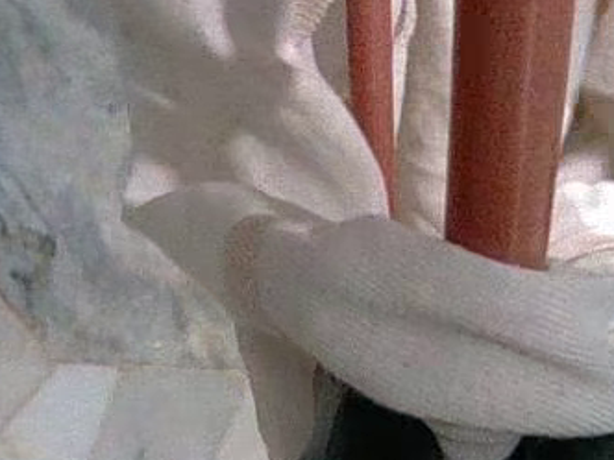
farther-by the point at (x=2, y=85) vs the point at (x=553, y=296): 75.2 centimetres
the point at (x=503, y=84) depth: 6.2 centimetres
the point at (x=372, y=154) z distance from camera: 12.8 centimetres
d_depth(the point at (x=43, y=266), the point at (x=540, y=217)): 72.0 centimetres
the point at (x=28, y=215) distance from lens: 79.5 centimetres
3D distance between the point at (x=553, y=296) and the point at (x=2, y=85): 83.1 centimetres
